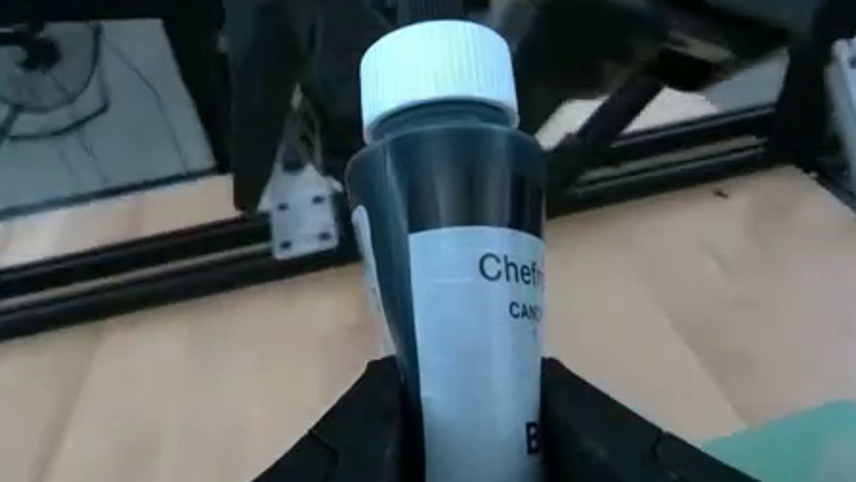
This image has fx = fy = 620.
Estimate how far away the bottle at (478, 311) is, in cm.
9.2
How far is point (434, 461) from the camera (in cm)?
8.5
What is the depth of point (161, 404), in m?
0.415
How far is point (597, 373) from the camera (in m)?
0.388
